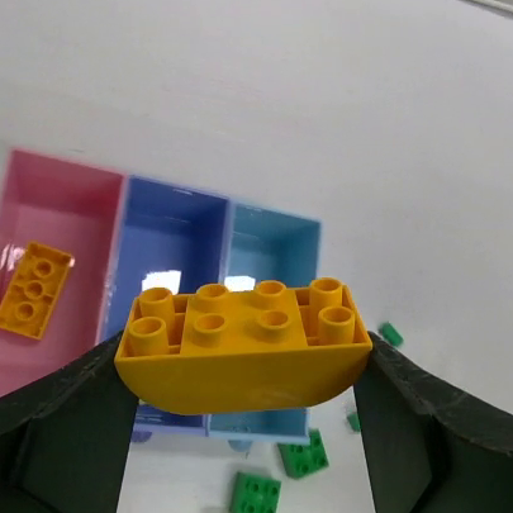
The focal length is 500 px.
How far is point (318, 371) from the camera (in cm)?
12.3
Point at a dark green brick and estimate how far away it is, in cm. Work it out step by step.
Pixel: (256, 494)
Endpoints: (233, 494), (277, 502)
Apparent size = √((277 - 233)² + (502 - 494)²) = 45 px
Physical size ≈ 3.5 cm
Depth = focal length × physical size / apparent size = 500 × 3.5 / 45 = 38.9 cm
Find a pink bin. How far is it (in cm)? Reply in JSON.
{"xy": [62, 204], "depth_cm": 38.0}
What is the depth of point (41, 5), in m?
0.41
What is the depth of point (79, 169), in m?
0.33
